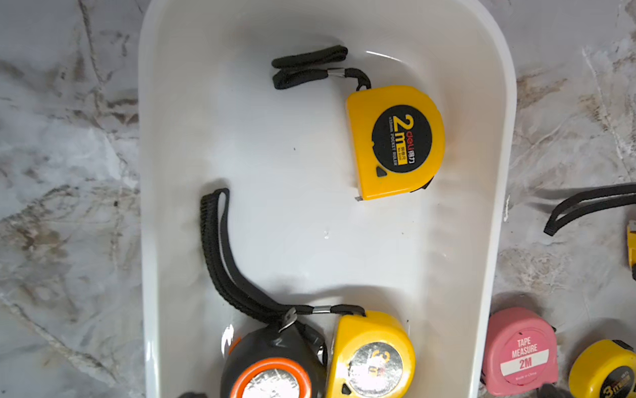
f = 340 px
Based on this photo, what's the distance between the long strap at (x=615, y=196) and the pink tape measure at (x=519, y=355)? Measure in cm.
14.0 cm.
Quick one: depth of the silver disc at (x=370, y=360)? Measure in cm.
20.6 cm.
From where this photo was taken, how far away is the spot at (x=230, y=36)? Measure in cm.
20.2 cm.
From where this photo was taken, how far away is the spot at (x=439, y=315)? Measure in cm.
21.0 cm.
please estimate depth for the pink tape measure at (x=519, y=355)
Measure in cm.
22.2 cm.
